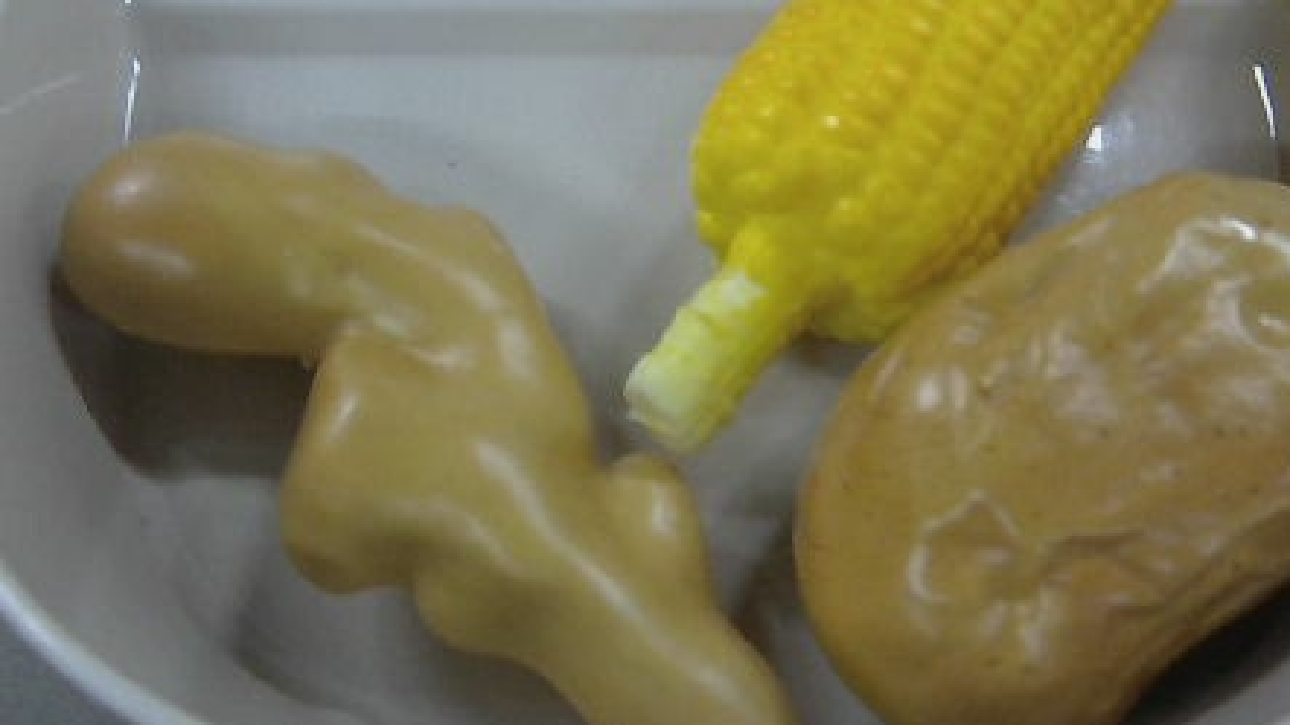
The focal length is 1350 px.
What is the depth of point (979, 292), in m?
0.199
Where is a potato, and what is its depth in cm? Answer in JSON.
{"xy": [1122, 429], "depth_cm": 17.7}
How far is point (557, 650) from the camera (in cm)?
18.7
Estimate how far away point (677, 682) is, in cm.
18.2
